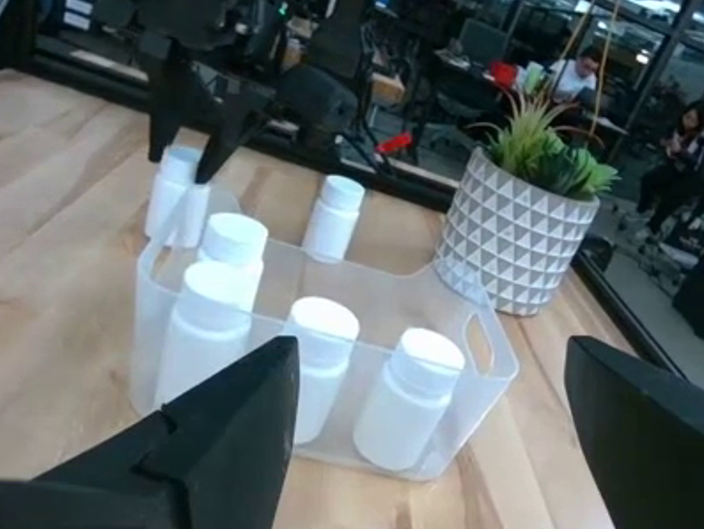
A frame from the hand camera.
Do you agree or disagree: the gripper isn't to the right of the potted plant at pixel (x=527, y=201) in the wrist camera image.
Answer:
Agree
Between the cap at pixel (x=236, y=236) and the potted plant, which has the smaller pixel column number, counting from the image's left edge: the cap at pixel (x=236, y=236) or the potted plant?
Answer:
The cap
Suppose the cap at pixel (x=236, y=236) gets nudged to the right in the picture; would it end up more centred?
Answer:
Yes
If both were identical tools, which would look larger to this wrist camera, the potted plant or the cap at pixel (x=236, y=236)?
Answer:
The cap
